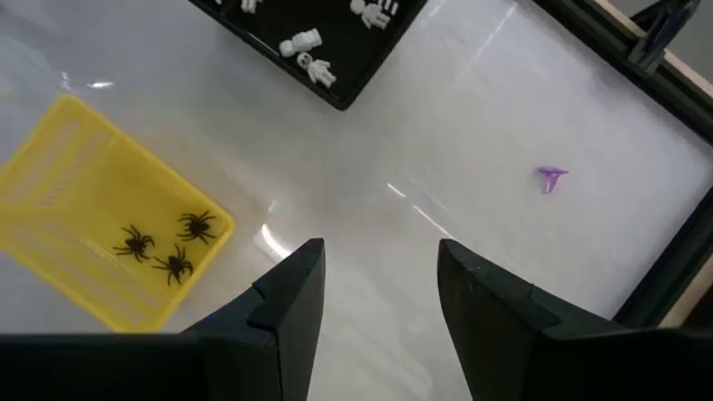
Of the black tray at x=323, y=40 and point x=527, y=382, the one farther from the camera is the black tray at x=323, y=40.
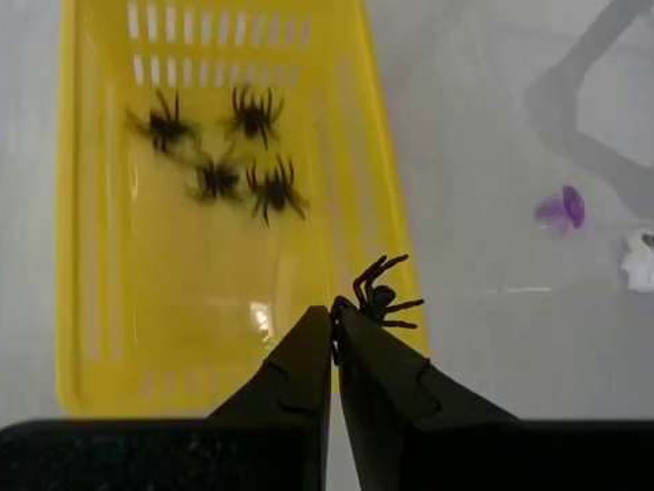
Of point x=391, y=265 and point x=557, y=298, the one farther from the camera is point x=557, y=298.
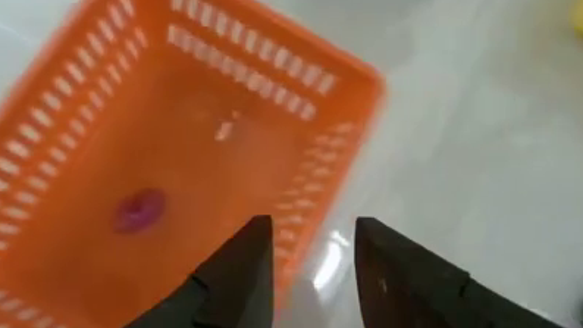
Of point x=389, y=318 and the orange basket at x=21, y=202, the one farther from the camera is the orange basket at x=21, y=202.
